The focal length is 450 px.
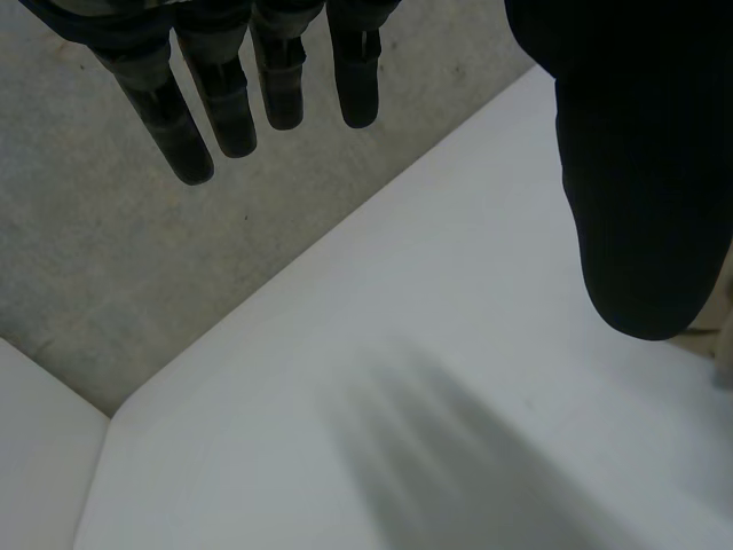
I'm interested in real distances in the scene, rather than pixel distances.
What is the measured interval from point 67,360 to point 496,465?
0.64 meters

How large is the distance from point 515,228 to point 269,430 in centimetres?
32.3

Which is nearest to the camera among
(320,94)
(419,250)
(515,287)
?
(515,287)

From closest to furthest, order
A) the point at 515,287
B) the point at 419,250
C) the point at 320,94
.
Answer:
the point at 515,287
the point at 419,250
the point at 320,94

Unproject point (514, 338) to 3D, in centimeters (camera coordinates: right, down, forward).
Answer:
(11.6, 4.7, 35.3)

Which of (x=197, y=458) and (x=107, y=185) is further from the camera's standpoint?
(x=107, y=185)

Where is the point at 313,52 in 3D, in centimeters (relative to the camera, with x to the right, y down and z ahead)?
(-8.0, -33.3, 65.7)

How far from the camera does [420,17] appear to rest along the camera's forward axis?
0.70 m

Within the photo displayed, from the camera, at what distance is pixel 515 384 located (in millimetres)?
319

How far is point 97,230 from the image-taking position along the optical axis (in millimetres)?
622

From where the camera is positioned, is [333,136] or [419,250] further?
[333,136]

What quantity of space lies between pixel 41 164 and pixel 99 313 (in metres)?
0.21

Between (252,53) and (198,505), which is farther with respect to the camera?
(252,53)

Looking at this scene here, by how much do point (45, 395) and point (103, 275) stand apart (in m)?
0.17

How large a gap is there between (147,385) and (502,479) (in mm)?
590

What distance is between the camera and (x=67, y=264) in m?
0.62

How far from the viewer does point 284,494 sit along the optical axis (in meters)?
0.36

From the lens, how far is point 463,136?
2.377 feet

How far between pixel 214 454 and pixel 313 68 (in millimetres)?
539

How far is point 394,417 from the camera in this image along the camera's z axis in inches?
14.26

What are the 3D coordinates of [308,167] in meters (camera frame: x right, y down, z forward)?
(-0.092, -0.173, 0.701)

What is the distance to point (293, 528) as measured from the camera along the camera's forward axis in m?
0.33

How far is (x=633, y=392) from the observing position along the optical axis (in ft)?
0.88
